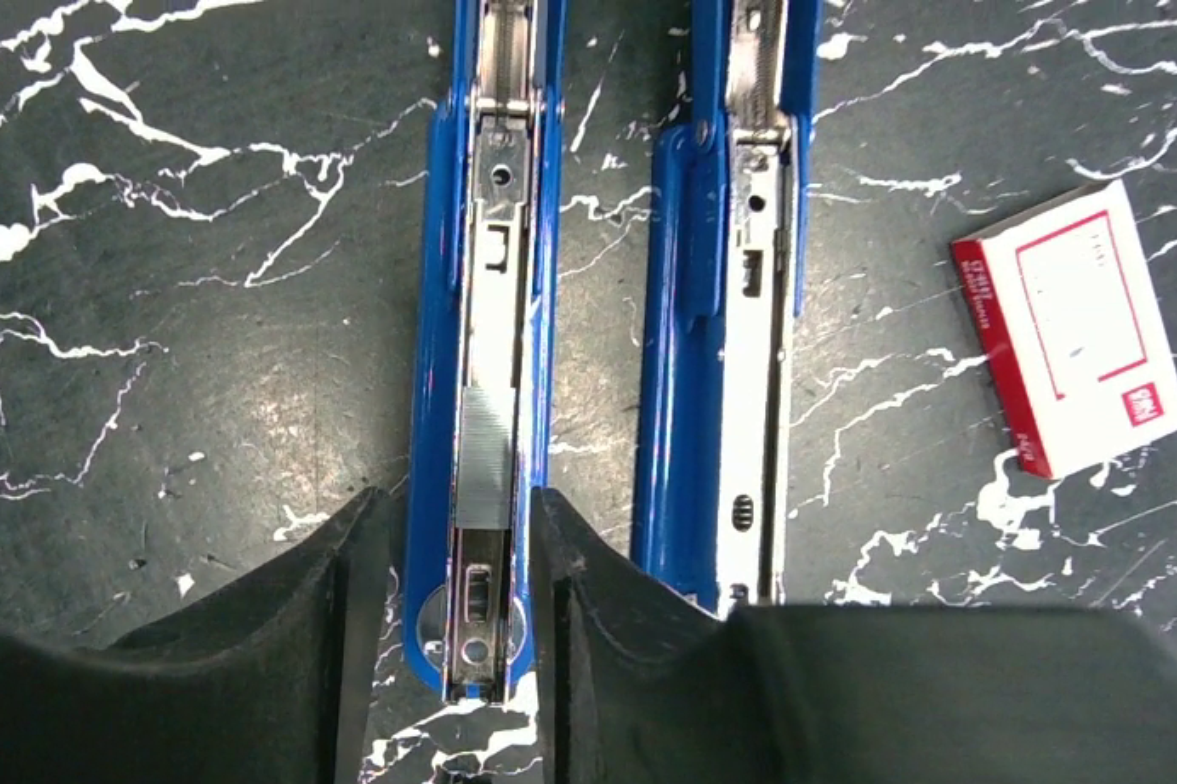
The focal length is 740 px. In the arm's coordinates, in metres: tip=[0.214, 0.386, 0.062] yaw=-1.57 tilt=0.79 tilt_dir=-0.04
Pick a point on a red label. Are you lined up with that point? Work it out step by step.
Red label: pixel (1142, 400)
Where the gripper would land if lowered vertically: (455, 488)
Error right in the image ≈ 0.181 m
Error up in the image ≈ 0.017 m
Image right, in the arm's axes = (cos(yaw), sin(yaw)) = (cos(-1.57), sin(-1.57)) = (0.001, -1.000)
Image up, in the arm's axes = (-sin(yaw), cos(yaw)) = (1.000, 0.001)
Move = error right × image right + error up × image up = 0.181 × (0.001, -1.000) + 0.017 × (1.000, 0.001) = (0.017, -0.181) m
Goal = tip + move = (0.214, 0.386) + (0.017, -0.181) = (0.231, 0.205) m
Length of the move = √(0.017² + (-0.181)²) = 0.182 m
Lined up (within 0.02 m)? 0.182 ≥ 0.02, so no
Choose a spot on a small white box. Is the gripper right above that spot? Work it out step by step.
Small white box: pixel (1051, 267)
Where the gripper would land if lowered vertically: (455, 488)
Error right in the image ≈ 0.152 m
Error up in the image ≈ 0.051 m
Image right, in the arm's axes = (cos(yaw), sin(yaw)) = (cos(-1.57), sin(-1.57)) = (0.001, -1.000)
Image up, in the arm's axes = (-sin(yaw), cos(yaw)) = (1.000, 0.001)
Move = error right × image right + error up × image up = 0.152 × (0.001, -1.000) + 0.051 × (1.000, 0.001) = (0.051, -0.152) m
Goal = tip + move = (0.214, 0.386) + (0.051, -0.152) = (0.265, 0.234) m
Length of the move = √(0.051² + (-0.152)²) = 0.160 m
Lined up (within 0.02 m)? 0.160 ≥ 0.02, so no
